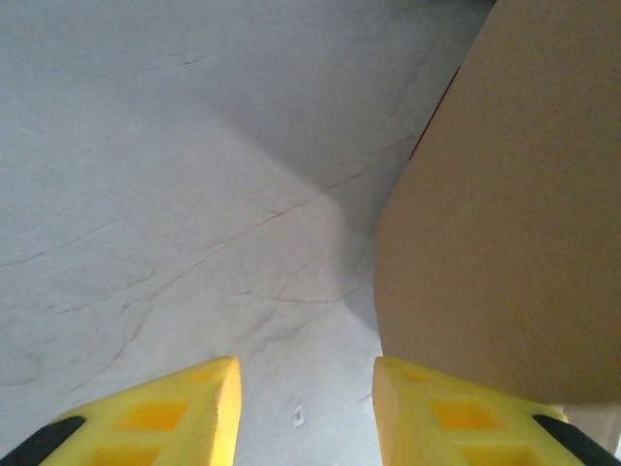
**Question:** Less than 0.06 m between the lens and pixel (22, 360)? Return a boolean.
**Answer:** false

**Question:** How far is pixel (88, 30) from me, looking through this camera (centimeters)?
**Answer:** 15.6 cm

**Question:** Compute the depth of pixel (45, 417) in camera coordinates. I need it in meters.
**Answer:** 0.133 m

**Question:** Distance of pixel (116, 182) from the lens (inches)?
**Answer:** 6.0 in

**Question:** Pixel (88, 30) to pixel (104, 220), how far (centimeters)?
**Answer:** 8.0 cm

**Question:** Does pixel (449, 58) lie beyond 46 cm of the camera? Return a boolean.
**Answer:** false

